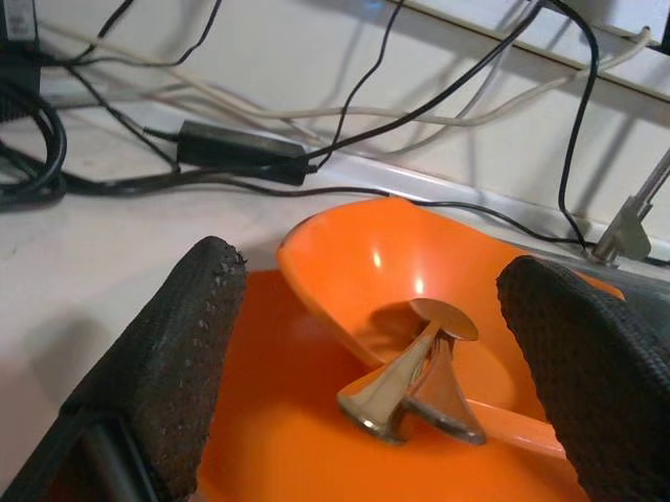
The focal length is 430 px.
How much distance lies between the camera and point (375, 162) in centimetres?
50.5

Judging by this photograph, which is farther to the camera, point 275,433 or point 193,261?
point 275,433

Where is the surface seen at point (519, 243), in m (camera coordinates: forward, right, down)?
(0.501, 0.218, -0.008)

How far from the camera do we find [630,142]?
519 mm

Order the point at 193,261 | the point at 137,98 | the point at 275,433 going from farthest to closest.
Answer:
the point at 137,98
the point at 275,433
the point at 193,261

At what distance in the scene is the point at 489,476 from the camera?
7.31 inches

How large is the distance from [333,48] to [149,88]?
0.20m

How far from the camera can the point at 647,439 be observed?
0.06m

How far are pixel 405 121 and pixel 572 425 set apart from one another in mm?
368

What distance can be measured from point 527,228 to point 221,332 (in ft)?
1.75

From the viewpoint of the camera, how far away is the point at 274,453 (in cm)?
16.6

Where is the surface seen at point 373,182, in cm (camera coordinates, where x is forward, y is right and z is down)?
(50.3, 4.2, -8.1)

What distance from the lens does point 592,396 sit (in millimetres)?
69

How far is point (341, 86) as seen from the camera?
0.46m

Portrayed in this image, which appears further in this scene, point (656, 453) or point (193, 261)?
point (193, 261)

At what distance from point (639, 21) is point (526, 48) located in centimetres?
10.3

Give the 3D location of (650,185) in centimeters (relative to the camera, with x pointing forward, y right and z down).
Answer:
(48.7, 36.8, -7.6)

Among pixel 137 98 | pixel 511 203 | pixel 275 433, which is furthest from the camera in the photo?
pixel 511 203

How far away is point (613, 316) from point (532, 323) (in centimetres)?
2.0

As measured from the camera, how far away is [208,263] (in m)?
0.09

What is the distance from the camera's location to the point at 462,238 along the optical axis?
28.8 cm

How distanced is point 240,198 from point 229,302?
314mm

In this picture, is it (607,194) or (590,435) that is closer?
(590,435)
